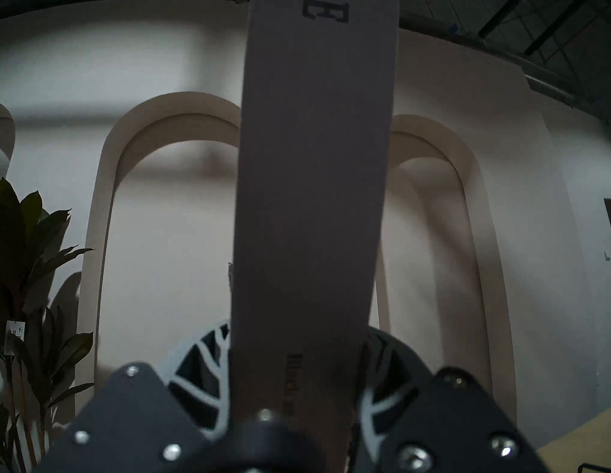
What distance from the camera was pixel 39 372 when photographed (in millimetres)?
859

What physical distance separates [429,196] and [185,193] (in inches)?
57.00

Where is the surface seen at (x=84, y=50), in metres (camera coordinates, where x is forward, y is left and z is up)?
(1.373, 1.249, 1.063)

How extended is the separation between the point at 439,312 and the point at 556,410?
93.1cm

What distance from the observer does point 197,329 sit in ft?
4.360

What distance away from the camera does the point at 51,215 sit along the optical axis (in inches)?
36.00

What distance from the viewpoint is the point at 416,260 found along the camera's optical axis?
5.516 feet

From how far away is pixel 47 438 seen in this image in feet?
2.915

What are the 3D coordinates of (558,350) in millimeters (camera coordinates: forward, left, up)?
(1499, -1501, -673)

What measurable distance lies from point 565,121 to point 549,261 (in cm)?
198.8

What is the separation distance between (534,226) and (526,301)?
1.639 ft

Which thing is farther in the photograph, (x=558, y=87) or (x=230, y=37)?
(x=558, y=87)

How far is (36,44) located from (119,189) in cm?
114.0

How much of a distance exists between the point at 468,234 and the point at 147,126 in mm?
2023

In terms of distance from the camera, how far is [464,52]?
2071mm

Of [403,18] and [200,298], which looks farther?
[403,18]

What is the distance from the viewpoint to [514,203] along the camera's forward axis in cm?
171.9

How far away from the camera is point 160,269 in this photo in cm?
136.2

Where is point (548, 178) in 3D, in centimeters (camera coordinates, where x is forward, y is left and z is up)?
(187.4, -172.3, 40.9)

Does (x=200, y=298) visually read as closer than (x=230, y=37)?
Yes

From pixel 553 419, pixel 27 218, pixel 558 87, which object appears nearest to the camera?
pixel 27 218

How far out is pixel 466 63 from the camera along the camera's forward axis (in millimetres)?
2027

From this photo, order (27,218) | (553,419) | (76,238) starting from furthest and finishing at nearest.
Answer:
(553,419), (76,238), (27,218)
